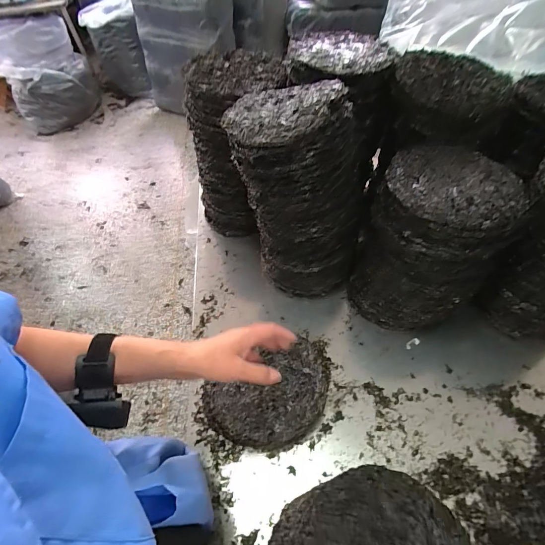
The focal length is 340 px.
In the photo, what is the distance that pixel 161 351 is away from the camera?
1.196 ft

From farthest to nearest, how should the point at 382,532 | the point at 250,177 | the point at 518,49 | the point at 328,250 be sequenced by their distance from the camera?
the point at 518,49
the point at 328,250
the point at 250,177
the point at 382,532

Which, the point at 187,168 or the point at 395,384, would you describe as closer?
the point at 395,384

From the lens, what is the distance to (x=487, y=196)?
490 mm

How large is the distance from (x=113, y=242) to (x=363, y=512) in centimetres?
215.2

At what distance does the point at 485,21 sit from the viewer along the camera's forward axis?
3.805 feet

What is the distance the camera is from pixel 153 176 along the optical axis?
2.690m

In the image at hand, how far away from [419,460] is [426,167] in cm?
46.5

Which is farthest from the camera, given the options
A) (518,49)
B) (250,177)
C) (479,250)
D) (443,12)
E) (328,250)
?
(443,12)

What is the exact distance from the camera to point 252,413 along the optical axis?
55.4 centimetres

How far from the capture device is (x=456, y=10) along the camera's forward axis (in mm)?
1275

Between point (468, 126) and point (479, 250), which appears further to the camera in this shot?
point (468, 126)

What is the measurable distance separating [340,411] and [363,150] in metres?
0.538

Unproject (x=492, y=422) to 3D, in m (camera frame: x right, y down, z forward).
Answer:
(0.363, 0.247, 0.562)

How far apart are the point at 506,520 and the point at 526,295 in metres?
0.336

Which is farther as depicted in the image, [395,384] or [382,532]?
[395,384]

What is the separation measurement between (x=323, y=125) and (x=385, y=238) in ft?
0.652

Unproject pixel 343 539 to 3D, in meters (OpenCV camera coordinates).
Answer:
(0.068, 0.258, 0.329)

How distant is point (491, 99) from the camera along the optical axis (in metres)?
0.580

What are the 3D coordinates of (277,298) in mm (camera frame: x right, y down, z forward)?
(12, 58, 768)

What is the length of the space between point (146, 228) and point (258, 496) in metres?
1.989

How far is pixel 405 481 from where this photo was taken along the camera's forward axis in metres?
0.385

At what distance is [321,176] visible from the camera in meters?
0.540
